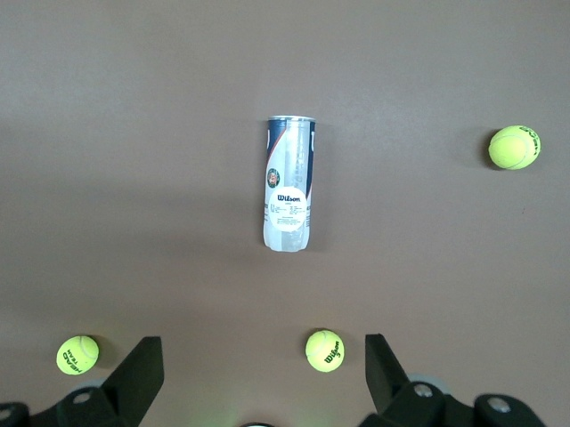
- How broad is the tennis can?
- ~3 inches.
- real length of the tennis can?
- ~8 inches.
